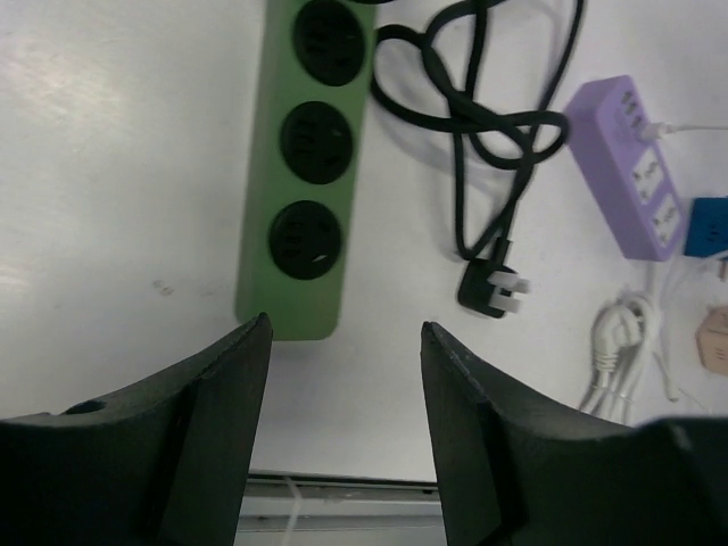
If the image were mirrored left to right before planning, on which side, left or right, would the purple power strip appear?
left

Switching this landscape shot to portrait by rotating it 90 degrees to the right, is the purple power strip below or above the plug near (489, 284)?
below

